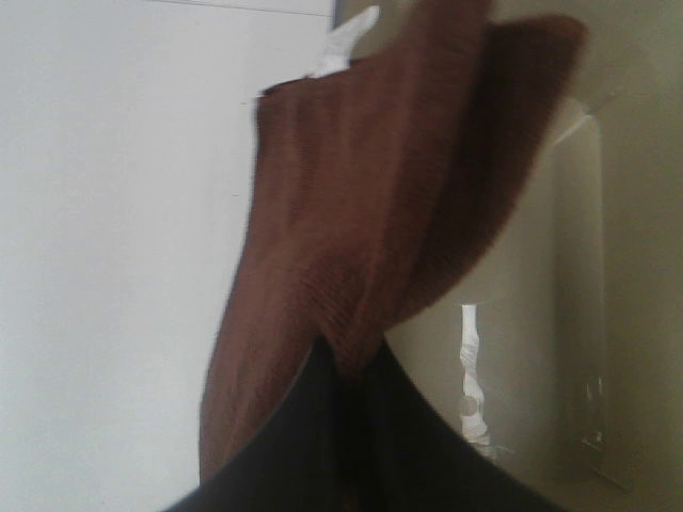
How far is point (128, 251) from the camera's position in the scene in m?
0.417

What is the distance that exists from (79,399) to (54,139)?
0.203 m

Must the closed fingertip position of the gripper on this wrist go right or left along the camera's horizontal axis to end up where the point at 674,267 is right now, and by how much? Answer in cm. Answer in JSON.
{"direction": "right", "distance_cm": 23.1}

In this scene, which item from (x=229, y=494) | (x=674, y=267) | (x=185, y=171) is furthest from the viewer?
(x=185, y=171)

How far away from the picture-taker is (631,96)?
16.74 inches

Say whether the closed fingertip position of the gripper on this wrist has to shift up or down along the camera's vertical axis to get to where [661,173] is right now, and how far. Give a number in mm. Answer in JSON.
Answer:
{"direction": "up", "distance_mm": 78}

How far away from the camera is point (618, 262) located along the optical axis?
1.392 ft

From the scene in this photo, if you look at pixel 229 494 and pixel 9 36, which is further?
pixel 9 36

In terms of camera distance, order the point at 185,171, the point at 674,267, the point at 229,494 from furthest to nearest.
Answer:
the point at 185,171
the point at 674,267
the point at 229,494

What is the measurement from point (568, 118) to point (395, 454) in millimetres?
447

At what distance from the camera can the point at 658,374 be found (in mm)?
380

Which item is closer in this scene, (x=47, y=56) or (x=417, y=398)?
(x=417, y=398)

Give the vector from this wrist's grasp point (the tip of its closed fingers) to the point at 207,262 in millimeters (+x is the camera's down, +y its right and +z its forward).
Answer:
(-11, -105, 299)

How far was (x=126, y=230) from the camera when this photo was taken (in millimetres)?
420

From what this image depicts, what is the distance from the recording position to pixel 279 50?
17.76 inches

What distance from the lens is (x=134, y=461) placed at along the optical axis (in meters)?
0.394

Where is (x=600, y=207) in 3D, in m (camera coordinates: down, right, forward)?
(-0.025, 0.214, 0.445)

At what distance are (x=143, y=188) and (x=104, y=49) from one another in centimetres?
12.2

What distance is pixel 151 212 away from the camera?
423 mm

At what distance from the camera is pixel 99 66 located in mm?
439

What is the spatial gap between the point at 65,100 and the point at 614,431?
19.78 inches

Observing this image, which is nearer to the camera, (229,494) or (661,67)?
(229,494)

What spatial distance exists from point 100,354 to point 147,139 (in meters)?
0.171

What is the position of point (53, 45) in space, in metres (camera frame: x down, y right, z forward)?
(-0.157, -0.235, 0.440)

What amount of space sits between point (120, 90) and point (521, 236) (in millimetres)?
347

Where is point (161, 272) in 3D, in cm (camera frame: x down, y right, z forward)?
(2.7, -14.0, 41.6)

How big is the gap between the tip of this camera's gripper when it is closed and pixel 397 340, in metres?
0.302
